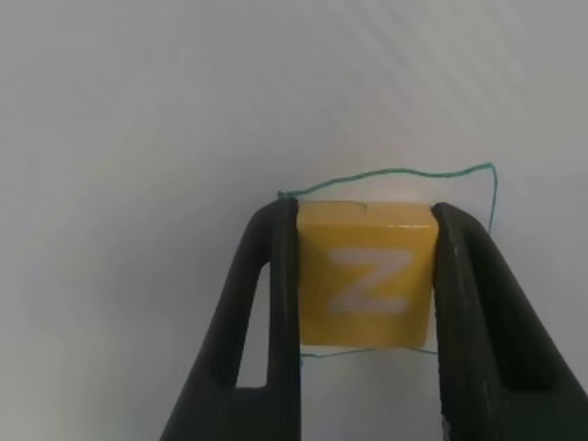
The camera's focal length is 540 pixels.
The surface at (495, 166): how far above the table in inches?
0.0 in
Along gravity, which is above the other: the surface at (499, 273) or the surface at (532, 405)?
the surface at (532, 405)
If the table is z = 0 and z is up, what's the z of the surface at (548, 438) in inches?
2.3 in
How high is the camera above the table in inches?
4.5 in
